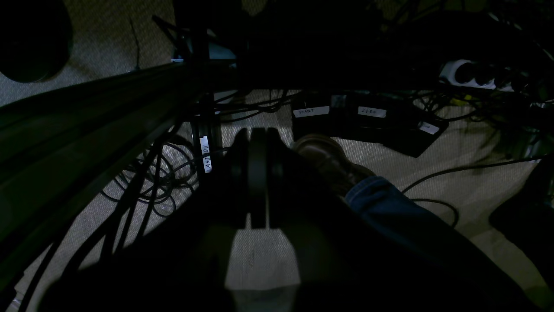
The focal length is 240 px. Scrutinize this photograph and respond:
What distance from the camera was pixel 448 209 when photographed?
2.327 ft

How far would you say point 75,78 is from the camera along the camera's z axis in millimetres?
481

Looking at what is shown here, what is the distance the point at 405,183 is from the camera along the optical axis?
0.662m

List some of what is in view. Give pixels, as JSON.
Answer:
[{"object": "brown shoe", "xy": [329, 157]}, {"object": "blue denim trouser leg", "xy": [388, 203]}]

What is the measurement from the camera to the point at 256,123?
20.86 inches
